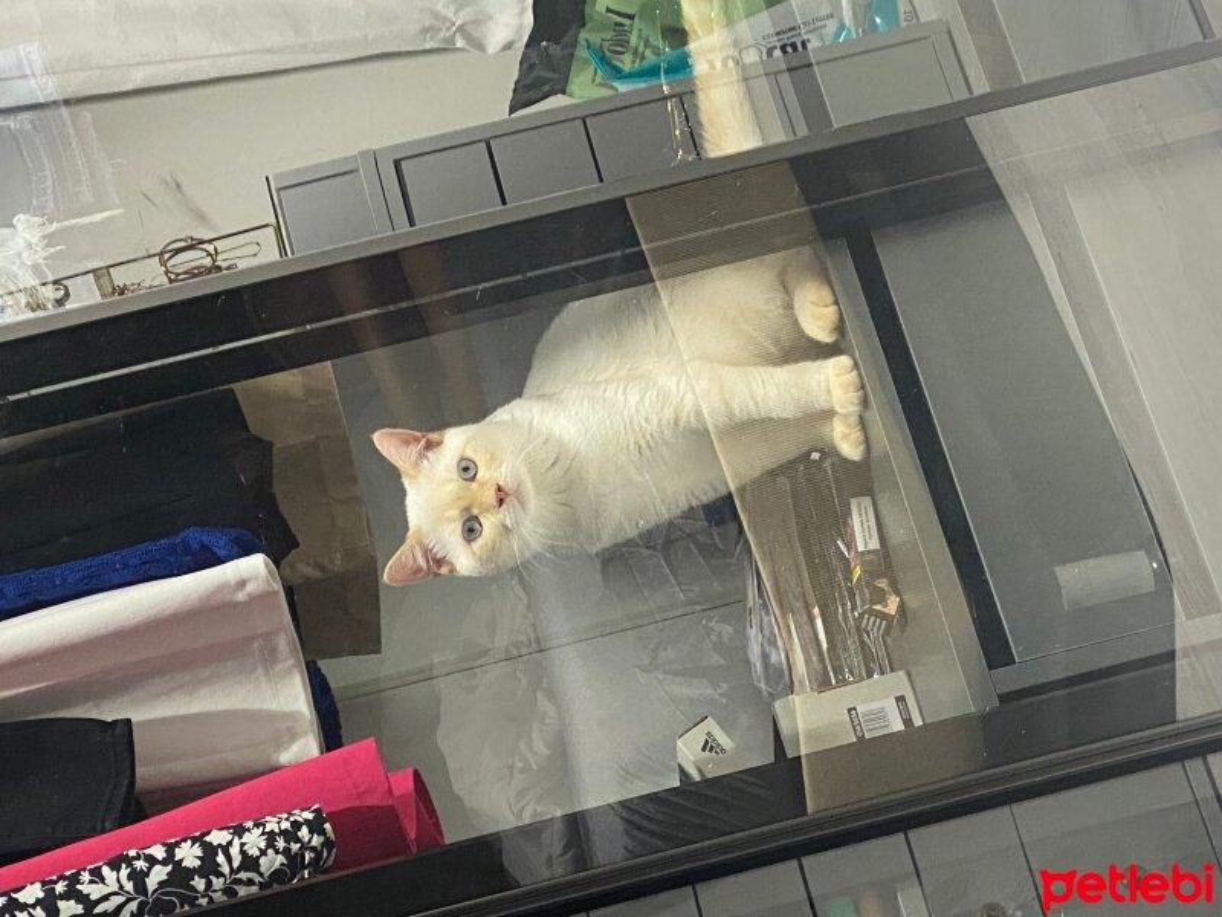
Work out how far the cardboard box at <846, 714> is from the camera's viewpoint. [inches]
I'd say 53.4 inches.
